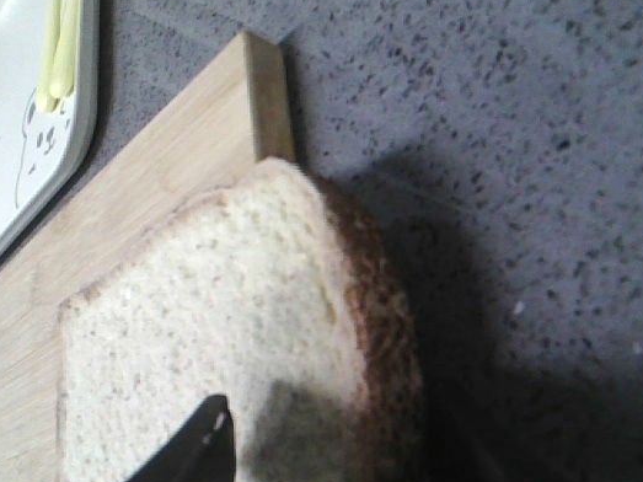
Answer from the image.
(1) The bread within 16 millimeters of the fingers' ends?
Solution: No
(2) In the tool frame, what is the left/right and up/down move toward the cutting board at (226,122)?
Solution: It needs 34 millimeters left and 46 millimeters up.
(3) Depth of the cutting board at (226,122) from the viewer?
Solution: It's 193 millimeters away.
